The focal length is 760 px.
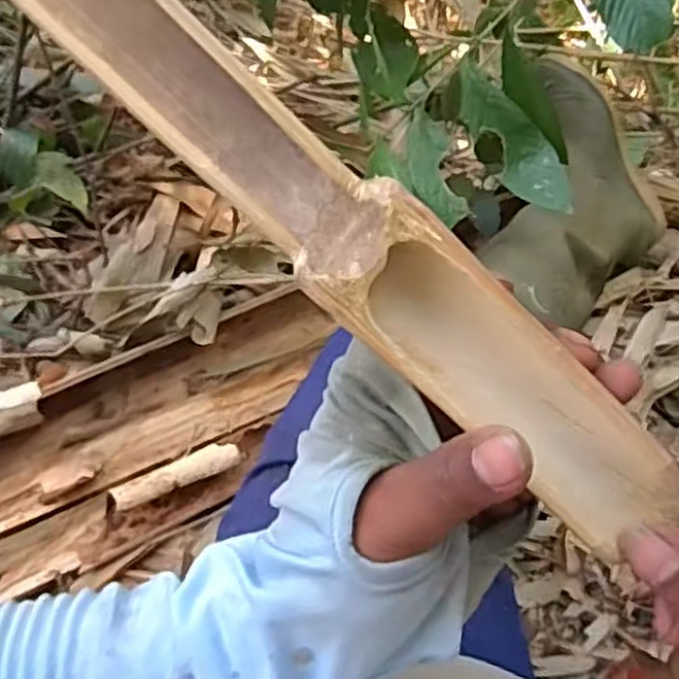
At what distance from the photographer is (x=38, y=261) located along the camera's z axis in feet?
2.660

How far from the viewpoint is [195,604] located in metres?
0.288

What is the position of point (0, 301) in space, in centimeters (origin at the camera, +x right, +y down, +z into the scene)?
(-32.7, -4.0, 78.7)

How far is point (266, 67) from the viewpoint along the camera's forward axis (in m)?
1.544

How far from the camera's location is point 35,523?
682 millimetres

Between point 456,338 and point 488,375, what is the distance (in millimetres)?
16

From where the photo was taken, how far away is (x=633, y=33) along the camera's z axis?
64.5 cm

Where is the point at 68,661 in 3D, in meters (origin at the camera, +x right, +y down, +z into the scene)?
(-0.097, 0.116, 0.305)

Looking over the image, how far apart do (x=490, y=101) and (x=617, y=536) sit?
22.63 inches

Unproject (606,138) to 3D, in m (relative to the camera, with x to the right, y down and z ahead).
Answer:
(0.323, -0.243, 0.877)

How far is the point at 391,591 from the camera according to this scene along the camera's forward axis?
0.794 feet

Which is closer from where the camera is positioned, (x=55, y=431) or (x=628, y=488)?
(x=628, y=488)

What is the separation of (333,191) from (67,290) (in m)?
0.628

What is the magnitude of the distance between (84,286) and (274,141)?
616 mm

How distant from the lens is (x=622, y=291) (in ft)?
3.024

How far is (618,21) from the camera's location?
2.125 feet

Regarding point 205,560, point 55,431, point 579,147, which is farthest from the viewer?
point 579,147

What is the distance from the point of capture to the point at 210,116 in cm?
22.7

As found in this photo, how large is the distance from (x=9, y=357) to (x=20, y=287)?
0.231 ft

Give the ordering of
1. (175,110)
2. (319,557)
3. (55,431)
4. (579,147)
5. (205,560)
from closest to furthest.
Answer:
(175,110) < (319,557) < (205,560) < (55,431) < (579,147)

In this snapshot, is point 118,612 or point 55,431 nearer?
point 118,612

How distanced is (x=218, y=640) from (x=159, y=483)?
1.393ft

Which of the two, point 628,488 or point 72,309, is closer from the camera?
point 628,488
